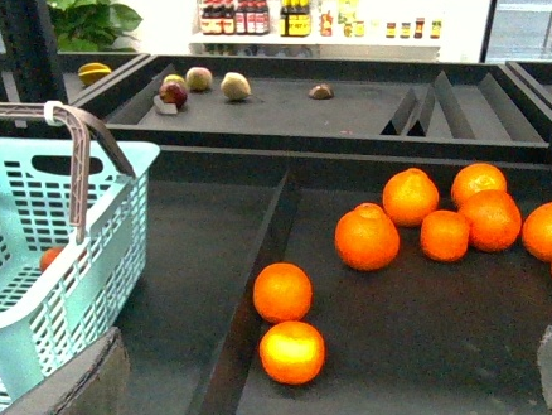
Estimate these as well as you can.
Judging from the image, how far is the spot at (353, 333) from the spot at (11, 284), in millimeters? A rough figure will do.
Answer: Just about 495 millimeters.
Judging from the image, how far is the spot at (369, 334) from the spot at (9, 146), in millimeters? A rough figure will do.
Answer: Just about 554 millimeters.
Judging from the image, how far is the spot at (81, 400) from the spot at (81, 318), in millimeters? A rough figure will do.
Answer: Just about 471 millimeters.
